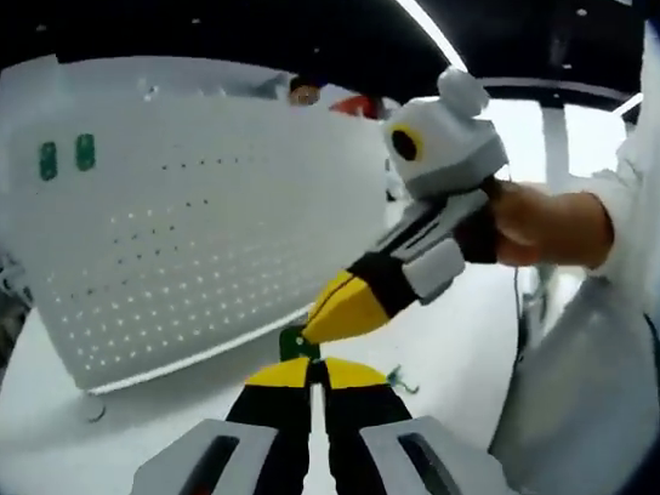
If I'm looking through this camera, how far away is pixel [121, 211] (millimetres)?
225

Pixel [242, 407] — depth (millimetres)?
65

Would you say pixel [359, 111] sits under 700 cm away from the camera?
Yes.

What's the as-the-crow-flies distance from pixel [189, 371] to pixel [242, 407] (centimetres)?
32.3

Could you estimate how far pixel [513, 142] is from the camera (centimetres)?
384.8

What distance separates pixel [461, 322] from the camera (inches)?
16.1

